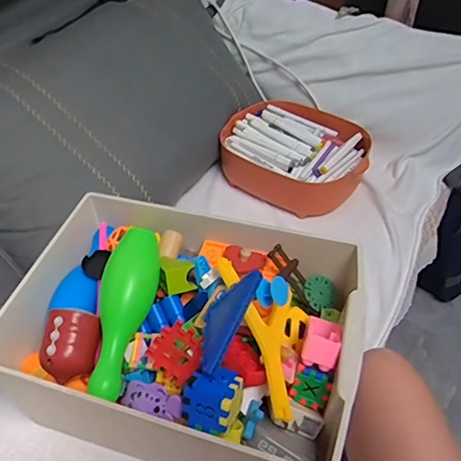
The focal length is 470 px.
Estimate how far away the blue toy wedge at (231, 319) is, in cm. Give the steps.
Endpoints: (254, 270), (203, 372)
True span ≈ 12.4 cm
Apparent span = sqrt((254 - 203)^2 + (372 - 270)^2) = 114 px
Depth = focal length * true span / apparent span = 470 * 12.4 / 114 = 51.1 cm
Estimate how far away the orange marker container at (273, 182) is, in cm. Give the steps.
Endpoints: (220, 159), (370, 159)
True span ≈ 30.0 cm
Apparent span = 370 - 220 = 150 px
Depth = focal length * true span / apparent span = 470 * 30.0 / 150 = 94.0 cm
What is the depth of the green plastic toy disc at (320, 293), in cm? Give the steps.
Endpoints: (317, 274), (317, 312)
True span ≈ 5.1 cm
Apparent span = 312 - 274 = 38 px
Depth = focal length * true span / apparent span = 470 * 5.1 / 38 = 63.1 cm
